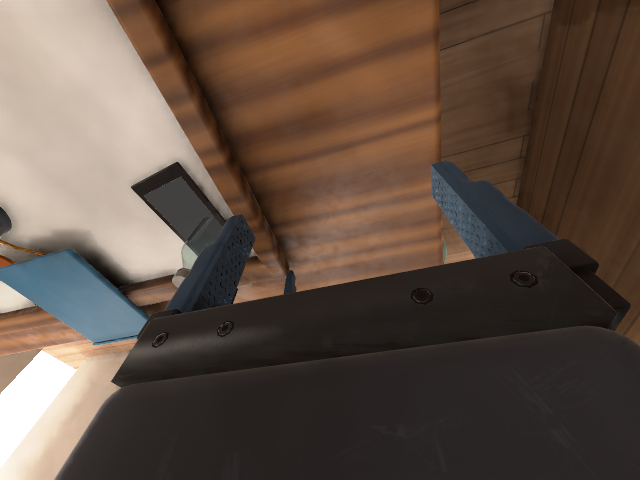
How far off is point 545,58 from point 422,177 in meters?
0.975

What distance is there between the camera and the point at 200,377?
59 millimetres

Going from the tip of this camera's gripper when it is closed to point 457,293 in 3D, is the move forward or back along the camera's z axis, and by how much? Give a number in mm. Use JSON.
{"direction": "back", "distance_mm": 96}

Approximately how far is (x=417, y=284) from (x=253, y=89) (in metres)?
0.358

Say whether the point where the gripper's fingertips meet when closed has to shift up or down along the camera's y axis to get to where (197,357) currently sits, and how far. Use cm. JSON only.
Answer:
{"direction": "down", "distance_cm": 5.0}

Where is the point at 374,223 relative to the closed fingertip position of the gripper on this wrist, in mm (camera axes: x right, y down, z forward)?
(89, -9, 301)

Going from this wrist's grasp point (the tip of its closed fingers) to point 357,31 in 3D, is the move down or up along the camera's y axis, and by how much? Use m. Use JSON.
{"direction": "up", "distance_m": 0.221}

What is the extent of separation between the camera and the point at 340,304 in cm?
6.2

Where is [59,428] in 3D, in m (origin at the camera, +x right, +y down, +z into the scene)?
(-1.825, 1.321, 1.773)

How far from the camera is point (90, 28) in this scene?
289mm

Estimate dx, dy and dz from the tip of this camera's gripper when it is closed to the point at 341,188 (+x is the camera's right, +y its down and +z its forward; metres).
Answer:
(0.027, -0.063, 0.261)

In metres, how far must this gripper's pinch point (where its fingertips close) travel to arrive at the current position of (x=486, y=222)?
0.082

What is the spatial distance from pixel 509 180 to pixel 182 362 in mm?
1482

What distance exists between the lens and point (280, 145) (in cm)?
37.3

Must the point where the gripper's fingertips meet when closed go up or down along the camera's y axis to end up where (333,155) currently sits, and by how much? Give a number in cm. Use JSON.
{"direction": "up", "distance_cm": 10.6}

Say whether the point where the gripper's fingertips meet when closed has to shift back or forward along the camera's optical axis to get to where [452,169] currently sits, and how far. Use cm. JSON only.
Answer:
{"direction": "back", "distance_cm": 2.9}

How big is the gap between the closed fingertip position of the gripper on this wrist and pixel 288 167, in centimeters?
26.5

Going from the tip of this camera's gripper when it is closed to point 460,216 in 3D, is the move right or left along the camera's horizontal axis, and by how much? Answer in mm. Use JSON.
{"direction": "right", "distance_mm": 52}

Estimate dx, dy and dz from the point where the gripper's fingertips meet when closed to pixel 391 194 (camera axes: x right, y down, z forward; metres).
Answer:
(0.110, -0.054, 0.266)

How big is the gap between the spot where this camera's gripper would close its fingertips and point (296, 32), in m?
0.266
